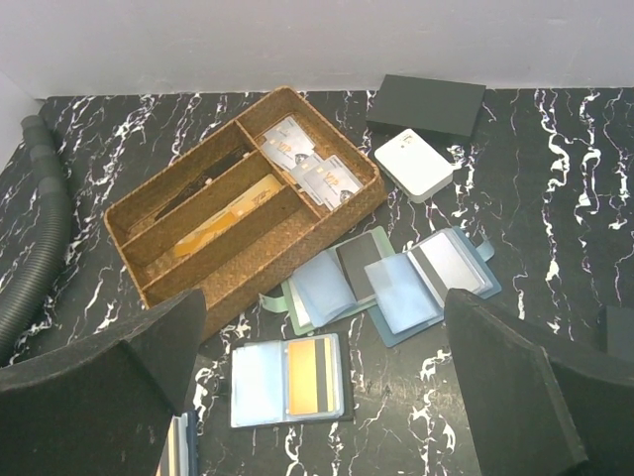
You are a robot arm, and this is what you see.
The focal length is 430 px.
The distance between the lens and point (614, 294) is 483 mm.
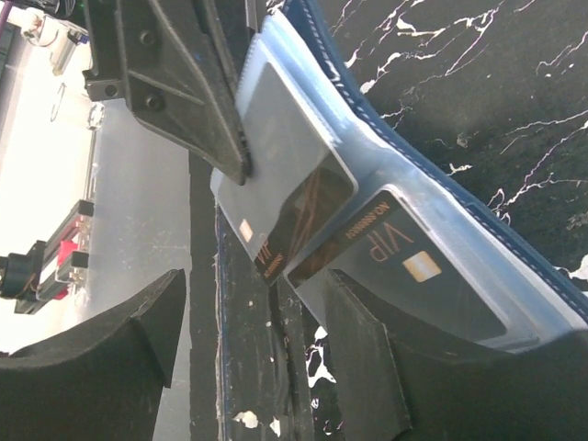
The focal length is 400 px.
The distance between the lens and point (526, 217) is 199 mm.
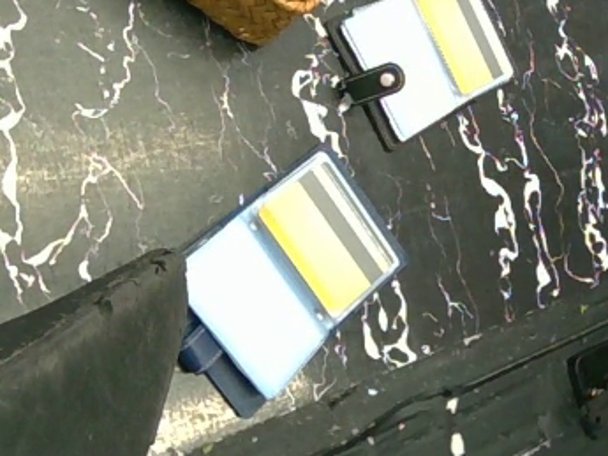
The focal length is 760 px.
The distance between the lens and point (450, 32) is 580 mm.
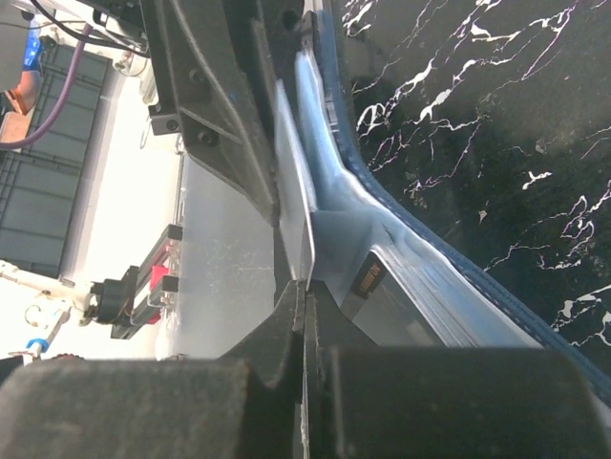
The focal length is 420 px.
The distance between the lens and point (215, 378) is 33 mm.
